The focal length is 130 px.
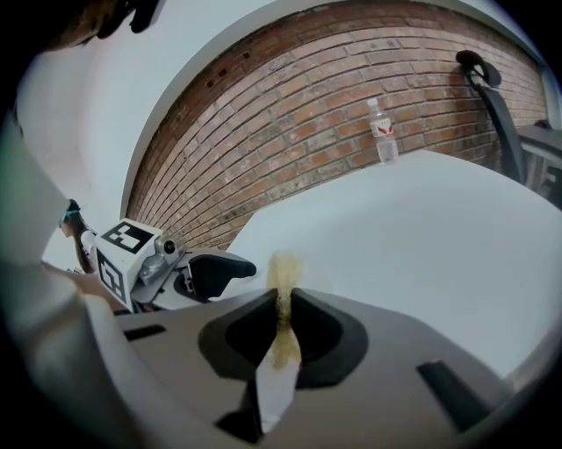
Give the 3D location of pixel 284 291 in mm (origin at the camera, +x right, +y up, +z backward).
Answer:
(-1, -54, -99)

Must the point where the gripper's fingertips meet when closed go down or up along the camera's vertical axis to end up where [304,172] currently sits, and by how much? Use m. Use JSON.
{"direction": "up", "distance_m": 0.264}

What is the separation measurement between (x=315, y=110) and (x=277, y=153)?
21.9cm

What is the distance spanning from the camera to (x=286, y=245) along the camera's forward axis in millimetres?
294

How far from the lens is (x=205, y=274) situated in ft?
0.593

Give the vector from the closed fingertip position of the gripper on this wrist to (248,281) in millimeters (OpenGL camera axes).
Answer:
(-68, -61, -141)

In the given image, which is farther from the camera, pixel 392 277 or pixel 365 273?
pixel 365 273

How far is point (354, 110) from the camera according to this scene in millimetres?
354

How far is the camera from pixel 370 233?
0.201m

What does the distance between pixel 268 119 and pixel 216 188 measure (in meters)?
0.415

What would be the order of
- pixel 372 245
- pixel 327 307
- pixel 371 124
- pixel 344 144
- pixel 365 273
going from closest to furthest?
pixel 327 307, pixel 365 273, pixel 372 245, pixel 371 124, pixel 344 144

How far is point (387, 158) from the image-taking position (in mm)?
365

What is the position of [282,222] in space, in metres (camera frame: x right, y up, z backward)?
(-0.009, 0.005, -0.407)

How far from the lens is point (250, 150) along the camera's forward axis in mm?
504

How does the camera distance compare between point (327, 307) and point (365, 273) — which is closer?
point (327, 307)

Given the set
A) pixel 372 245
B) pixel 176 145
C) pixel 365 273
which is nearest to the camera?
pixel 365 273

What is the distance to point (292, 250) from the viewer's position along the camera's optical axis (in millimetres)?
267

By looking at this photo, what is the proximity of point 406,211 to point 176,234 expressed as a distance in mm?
1370

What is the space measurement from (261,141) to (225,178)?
0.825 feet

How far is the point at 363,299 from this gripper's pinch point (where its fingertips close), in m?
0.105

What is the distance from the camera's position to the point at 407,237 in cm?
15.4

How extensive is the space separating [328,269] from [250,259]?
0.198 meters

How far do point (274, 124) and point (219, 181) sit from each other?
0.370 meters

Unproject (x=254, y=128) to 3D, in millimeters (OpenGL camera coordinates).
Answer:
(-124, 382, -454)

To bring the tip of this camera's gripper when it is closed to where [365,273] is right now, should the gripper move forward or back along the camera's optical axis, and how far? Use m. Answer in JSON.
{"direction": "forward", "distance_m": 0.046}

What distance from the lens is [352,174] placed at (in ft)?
1.499

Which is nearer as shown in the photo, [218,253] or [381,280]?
[381,280]
